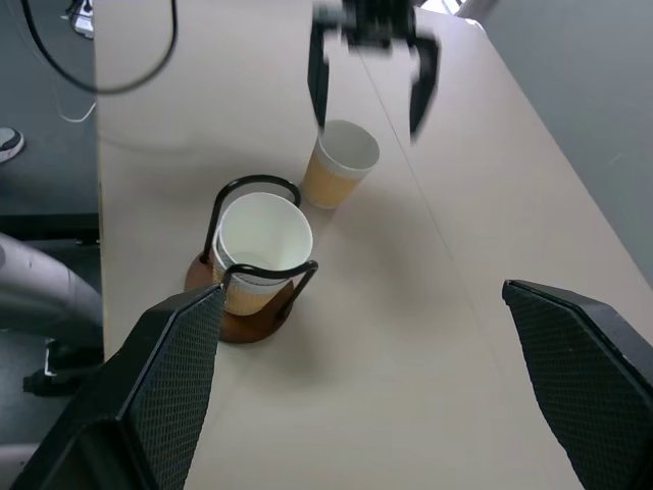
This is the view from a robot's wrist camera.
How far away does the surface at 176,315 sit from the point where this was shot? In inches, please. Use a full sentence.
Measured from the camera, the surface at 176,315 is 3 in away.
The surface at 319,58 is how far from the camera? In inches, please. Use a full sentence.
Seen from the camera, the surface at 319,58 lies at a depth of 13 in.
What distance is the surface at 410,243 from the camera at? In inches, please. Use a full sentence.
From where the picture was taken, the surface at 410,243 is about 20 in away.
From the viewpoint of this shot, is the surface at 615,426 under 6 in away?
yes
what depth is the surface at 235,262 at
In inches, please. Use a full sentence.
From where the picture was taken, the surface at 235,262 is about 11 in away.
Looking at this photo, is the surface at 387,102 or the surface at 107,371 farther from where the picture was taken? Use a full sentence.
Of the surface at 387,102 and the surface at 107,371, the more remote from the camera is the surface at 387,102.
